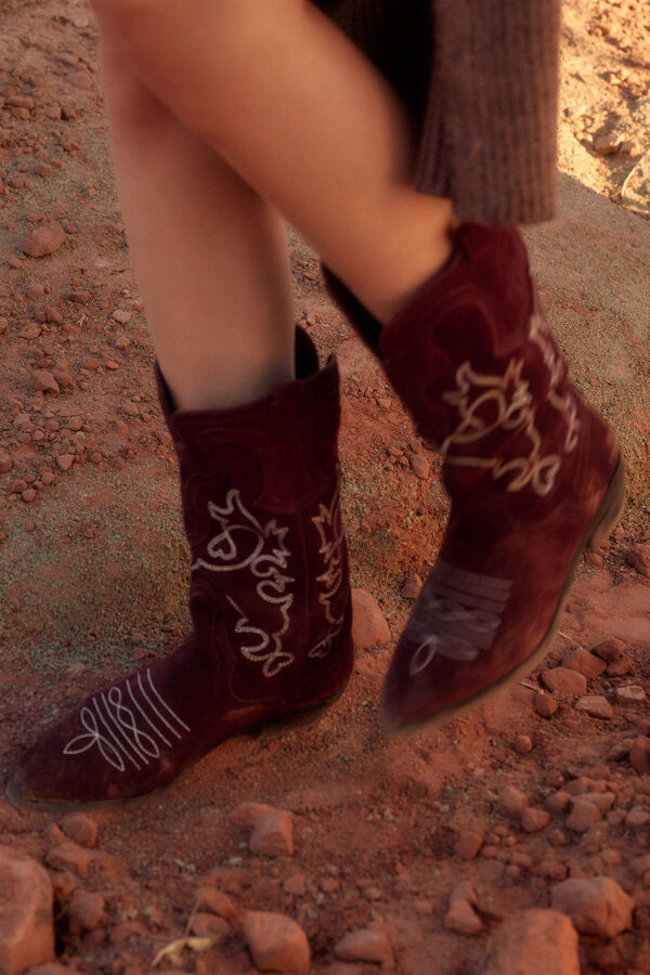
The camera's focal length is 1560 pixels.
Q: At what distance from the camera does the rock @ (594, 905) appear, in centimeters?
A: 92.9 cm
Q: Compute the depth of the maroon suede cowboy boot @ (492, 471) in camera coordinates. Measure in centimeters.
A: 96.2 cm
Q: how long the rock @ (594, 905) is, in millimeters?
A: 51 mm
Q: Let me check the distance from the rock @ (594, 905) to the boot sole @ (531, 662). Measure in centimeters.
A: 16.1 cm
